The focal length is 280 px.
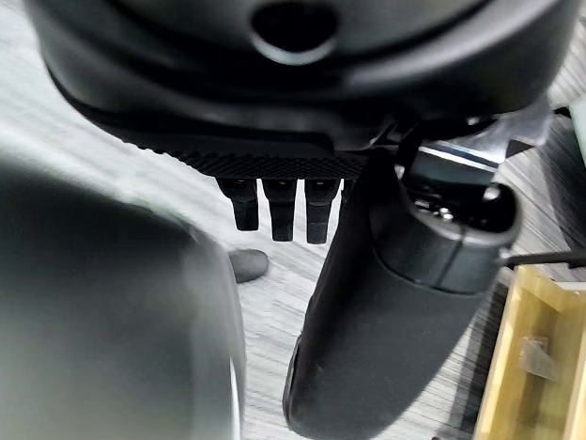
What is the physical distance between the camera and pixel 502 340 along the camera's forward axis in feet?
2.270

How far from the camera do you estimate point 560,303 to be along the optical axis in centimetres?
73.4

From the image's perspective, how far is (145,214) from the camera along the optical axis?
82mm

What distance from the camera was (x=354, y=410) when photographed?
0.078m

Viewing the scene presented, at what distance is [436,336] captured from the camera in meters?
0.059

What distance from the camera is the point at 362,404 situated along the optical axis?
76mm

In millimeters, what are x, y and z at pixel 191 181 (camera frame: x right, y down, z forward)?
(-193, -72, 559)

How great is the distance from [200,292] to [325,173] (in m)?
0.048

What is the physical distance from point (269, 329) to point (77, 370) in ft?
1.871

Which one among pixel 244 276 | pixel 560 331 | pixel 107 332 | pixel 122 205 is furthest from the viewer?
pixel 560 331

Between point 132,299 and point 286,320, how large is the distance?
0.569m

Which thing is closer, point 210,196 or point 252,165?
point 252,165

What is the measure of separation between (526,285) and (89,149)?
3.412 feet

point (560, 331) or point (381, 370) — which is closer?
point (381, 370)

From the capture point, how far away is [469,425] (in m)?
0.739

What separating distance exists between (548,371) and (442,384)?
0.265 metres

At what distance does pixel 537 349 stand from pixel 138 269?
0.969 meters

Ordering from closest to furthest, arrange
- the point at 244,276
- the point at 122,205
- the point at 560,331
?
1. the point at 122,205
2. the point at 244,276
3. the point at 560,331

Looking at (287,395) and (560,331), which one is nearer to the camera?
(287,395)

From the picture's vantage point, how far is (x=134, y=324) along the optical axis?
0.061m

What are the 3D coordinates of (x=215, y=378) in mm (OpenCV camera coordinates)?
(-19, 40, 72)

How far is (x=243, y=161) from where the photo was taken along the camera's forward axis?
71mm

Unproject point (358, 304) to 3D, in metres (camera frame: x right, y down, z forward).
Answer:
(0.014, 0.018, 0.060)
